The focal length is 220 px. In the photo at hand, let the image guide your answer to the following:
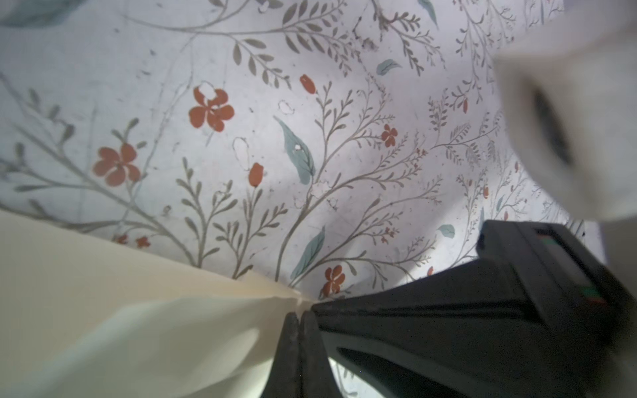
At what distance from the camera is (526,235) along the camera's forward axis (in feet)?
0.298

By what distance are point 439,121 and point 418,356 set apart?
15.7 cm

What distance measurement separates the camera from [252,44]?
0.094 metres

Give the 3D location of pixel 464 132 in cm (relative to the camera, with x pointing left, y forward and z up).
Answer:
(-14.1, 18.9, 5.1)

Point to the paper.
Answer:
[120,310]

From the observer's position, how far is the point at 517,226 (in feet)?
0.314

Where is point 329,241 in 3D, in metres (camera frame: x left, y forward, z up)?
(-0.016, 0.118, -0.022)

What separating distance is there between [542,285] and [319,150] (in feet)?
0.309

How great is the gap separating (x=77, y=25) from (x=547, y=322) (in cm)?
16.0

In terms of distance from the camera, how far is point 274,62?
0.100 m

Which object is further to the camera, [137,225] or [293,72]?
[293,72]

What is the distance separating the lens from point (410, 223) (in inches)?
6.05

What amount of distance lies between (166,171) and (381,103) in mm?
120

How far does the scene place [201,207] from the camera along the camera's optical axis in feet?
0.283

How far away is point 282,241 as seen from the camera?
0.104 m

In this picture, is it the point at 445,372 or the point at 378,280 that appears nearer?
the point at 445,372

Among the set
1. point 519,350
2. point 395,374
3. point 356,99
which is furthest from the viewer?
point 356,99

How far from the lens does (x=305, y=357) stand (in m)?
0.071
